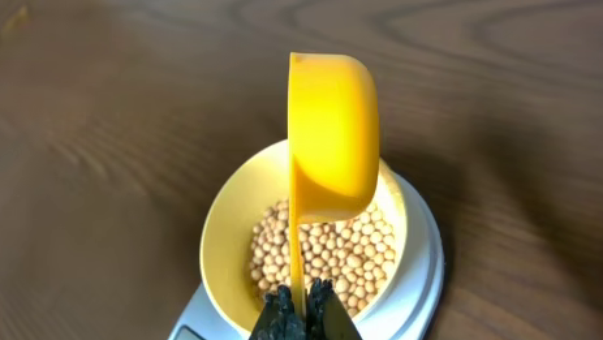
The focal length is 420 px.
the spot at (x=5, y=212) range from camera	18.8 inches.
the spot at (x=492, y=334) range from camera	9.5 inches.
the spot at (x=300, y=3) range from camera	18.4 inches.
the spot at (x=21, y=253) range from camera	17.0 inches.
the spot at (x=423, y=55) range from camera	14.4 inches.
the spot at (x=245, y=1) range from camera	20.1 inches.
